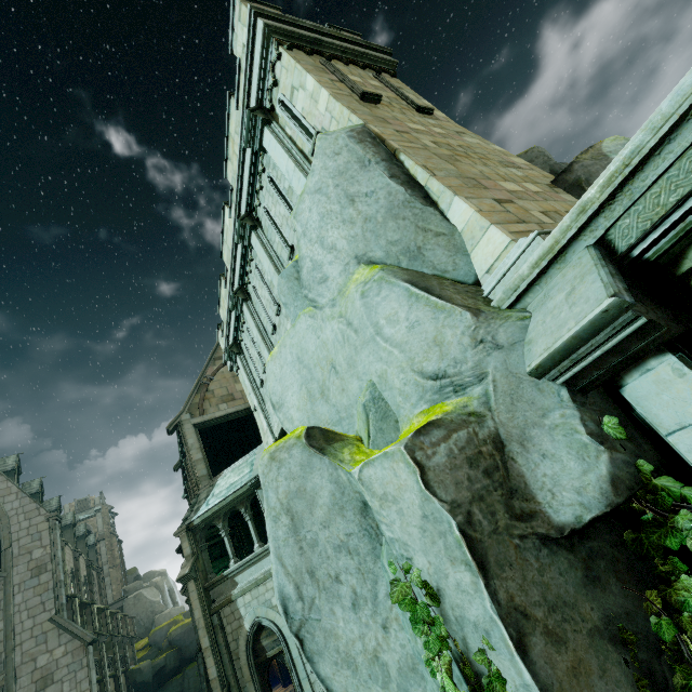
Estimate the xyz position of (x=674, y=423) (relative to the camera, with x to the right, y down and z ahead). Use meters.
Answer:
(2.44, 0.57, 2.57)

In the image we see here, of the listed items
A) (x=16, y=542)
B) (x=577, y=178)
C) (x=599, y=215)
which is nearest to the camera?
(x=599, y=215)

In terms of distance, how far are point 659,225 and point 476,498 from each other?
2.49m

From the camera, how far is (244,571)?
14352 mm

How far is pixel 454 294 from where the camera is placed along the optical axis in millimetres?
3895

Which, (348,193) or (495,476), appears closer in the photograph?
(495,476)

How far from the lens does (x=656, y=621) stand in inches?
96.2

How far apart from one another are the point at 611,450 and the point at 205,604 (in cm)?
1693

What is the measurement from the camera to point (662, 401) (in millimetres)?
2602

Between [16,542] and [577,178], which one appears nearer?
[577,178]

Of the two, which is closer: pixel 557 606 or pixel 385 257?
pixel 557 606

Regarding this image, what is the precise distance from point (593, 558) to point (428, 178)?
4632 millimetres

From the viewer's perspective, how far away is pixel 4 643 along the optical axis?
1566cm

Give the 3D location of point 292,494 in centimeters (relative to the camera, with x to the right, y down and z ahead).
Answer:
(-60, 167, 388)

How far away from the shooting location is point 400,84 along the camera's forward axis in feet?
30.5

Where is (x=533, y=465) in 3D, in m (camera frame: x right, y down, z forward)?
(1.54, 0.98, 2.85)

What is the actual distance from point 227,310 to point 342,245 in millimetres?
11227

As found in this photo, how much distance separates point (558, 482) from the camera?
273 centimetres

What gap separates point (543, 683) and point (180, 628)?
5776 centimetres

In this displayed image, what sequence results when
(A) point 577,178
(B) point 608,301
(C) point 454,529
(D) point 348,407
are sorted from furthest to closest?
(A) point 577,178, (D) point 348,407, (C) point 454,529, (B) point 608,301

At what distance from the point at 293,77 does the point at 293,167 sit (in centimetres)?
189

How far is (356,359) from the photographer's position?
4520 millimetres

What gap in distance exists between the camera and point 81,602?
91.0 feet
